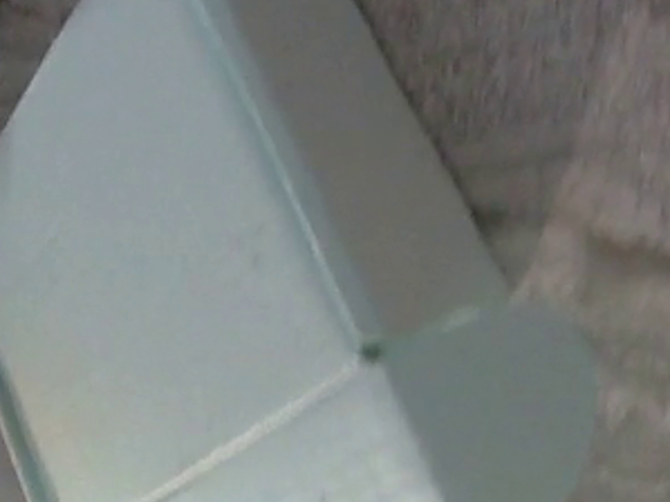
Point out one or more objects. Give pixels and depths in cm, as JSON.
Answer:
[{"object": "box", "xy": [196, 265], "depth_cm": 17.4}]

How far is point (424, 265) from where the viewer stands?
6.18 inches

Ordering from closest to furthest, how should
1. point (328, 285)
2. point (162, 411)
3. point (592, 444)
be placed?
point (328, 285)
point (592, 444)
point (162, 411)

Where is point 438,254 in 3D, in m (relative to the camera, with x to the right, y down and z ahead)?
(0.019, 0.000, 0.161)

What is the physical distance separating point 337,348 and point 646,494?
0.07 m

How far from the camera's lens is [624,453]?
164 millimetres

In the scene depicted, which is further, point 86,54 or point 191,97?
point 86,54

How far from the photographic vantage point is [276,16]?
16.5 centimetres

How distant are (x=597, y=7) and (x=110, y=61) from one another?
9.9 cm

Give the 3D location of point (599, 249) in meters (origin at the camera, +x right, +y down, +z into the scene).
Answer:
(0.048, 0.000, 0.160)

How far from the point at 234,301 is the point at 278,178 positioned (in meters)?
0.03

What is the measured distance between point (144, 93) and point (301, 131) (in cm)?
4.2

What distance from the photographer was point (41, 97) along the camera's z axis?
0.21m

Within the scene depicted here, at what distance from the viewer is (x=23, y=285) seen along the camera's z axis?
0.23m

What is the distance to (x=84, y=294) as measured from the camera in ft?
0.68

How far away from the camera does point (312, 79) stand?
16.3cm

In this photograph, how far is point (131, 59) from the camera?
0.18 metres

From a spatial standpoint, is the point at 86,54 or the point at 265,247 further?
the point at 86,54
